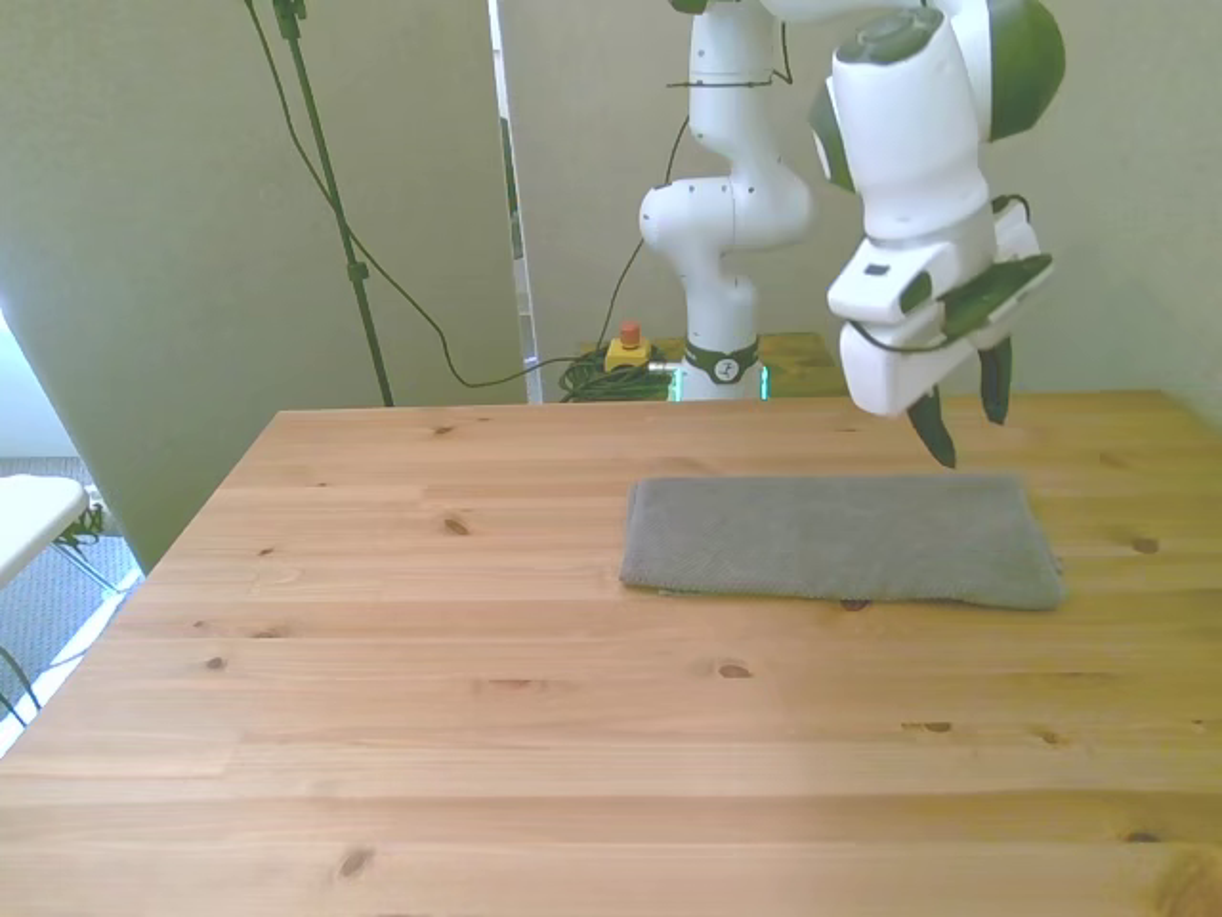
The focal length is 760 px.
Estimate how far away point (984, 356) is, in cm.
63.9
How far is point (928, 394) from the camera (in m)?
0.608
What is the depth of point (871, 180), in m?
0.528
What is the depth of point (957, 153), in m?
0.503
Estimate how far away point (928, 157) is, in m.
0.501
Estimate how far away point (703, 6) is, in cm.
86.1
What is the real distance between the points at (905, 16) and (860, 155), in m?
0.086
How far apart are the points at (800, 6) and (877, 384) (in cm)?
39.3
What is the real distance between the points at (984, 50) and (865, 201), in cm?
13.3
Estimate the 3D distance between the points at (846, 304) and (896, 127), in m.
0.122
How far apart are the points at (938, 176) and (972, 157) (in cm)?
3.1
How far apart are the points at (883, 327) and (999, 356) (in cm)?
15.7
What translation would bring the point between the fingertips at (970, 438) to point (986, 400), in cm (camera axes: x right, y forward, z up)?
1.4, 0.1, 3.4
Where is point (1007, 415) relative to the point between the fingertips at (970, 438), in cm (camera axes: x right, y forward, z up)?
3.0, -0.3, 2.0
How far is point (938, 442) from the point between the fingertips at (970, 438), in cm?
4.9
